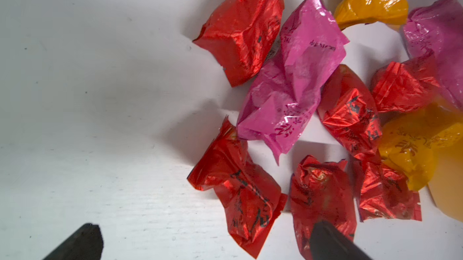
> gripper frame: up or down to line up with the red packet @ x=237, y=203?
Down
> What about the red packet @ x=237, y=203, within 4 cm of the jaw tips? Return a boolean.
False
